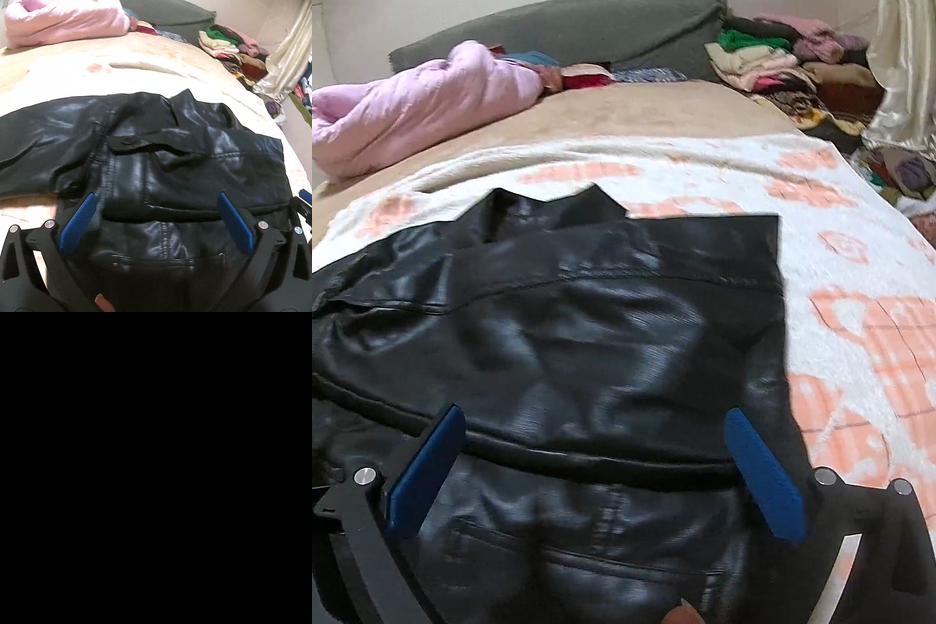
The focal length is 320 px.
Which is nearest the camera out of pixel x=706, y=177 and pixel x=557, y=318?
pixel x=557, y=318
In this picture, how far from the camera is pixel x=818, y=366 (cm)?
18.9
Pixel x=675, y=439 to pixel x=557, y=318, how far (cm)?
10.0
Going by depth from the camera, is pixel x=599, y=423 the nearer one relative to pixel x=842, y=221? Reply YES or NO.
YES.
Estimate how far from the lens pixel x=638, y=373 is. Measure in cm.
15.9
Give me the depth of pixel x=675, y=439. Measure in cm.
14.1
